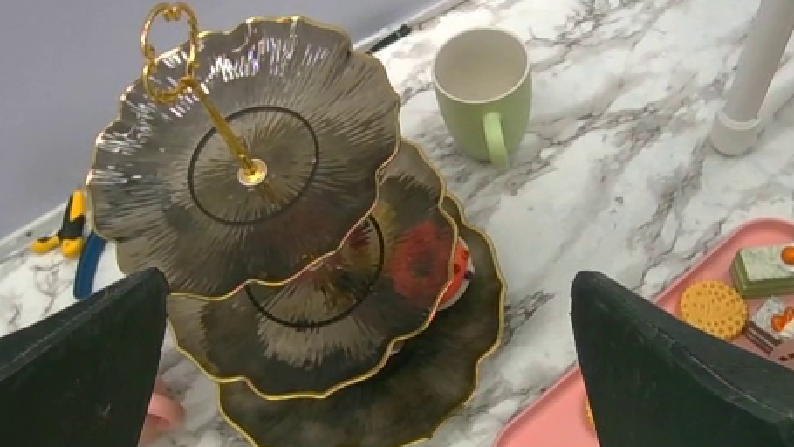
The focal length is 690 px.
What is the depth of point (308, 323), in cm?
44.9
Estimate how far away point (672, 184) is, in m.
0.58
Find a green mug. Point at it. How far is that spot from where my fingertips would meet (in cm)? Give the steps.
Where the fingertips would meet: pixel (367, 285), depth ≈ 14.9 cm
Green mug: pixel (480, 72), depth ≈ 59.6 cm
Ahead = object depth - fingertip depth = 59.6 - 14.9 = 44.7 cm
Right of the fingertips ≈ 7.8 cm
Down from the fingertips ≈ -12.9 cm
Straight-line distance = √(ahead² + right² + down²) = √(44.7² + 7.8² + (-12.9)²) = 47.2 cm
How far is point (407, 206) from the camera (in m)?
0.46
